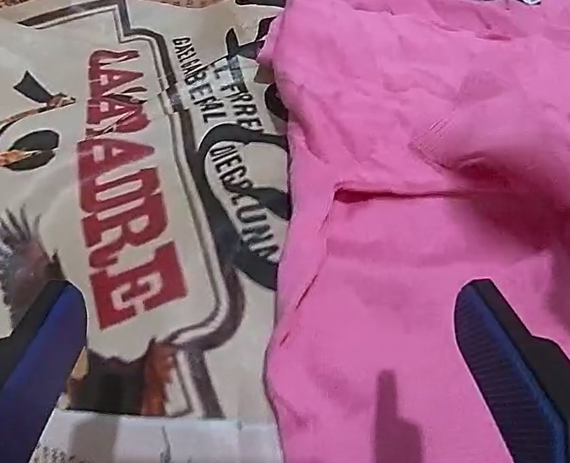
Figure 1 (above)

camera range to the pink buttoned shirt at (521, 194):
221 mm
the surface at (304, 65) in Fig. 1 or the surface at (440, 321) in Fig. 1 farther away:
the surface at (304, 65) in Fig. 1
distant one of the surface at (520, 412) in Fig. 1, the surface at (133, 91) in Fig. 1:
the surface at (133, 91) in Fig. 1
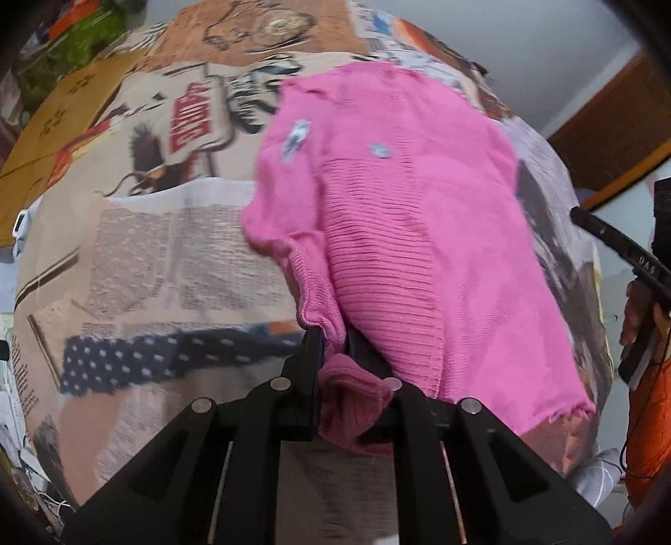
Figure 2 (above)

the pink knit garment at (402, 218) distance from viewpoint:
127 mm
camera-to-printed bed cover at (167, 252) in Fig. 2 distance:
142 mm
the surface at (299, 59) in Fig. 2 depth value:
259 mm
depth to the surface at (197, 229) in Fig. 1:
215 mm
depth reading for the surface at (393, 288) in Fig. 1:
198 mm
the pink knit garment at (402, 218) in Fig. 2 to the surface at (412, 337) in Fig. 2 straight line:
61 mm
